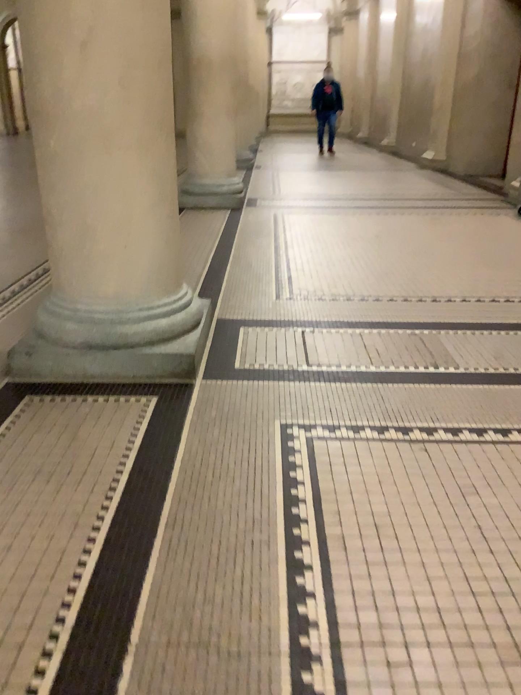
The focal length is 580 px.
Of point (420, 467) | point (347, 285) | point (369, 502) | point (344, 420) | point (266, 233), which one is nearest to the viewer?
point (369, 502)

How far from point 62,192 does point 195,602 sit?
1516 mm

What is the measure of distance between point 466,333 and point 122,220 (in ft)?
5.40

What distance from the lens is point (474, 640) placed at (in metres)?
1.16

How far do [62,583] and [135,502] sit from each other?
1.01 ft

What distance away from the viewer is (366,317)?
295 cm

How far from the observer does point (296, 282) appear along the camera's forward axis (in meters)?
3.53

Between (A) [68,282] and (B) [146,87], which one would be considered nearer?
(B) [146,87]

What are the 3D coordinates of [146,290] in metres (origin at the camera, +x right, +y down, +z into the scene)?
(-0.45, -0.20, 2.30)

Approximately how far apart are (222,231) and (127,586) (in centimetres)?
373

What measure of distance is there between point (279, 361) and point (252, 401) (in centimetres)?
37

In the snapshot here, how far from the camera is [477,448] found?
1.83 m

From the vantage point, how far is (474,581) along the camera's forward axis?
1.31 m

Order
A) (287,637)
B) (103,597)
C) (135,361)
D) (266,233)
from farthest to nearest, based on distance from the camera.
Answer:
(266,233) → (135,361) → (103,597) → (287,637)

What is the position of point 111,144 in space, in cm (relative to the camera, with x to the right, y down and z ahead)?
(-52, -69, 203)

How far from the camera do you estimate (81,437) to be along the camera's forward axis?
1.85 metres

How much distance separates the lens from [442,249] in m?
4.37

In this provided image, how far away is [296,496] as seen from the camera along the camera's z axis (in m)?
1.58

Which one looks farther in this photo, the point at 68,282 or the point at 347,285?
the point at 347,285

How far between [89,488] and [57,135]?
1229 millimetres

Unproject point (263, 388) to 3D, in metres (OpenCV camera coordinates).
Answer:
(0.01, 0.18, 2.18)

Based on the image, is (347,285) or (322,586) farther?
(347,285)

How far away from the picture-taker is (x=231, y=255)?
4.09 metres
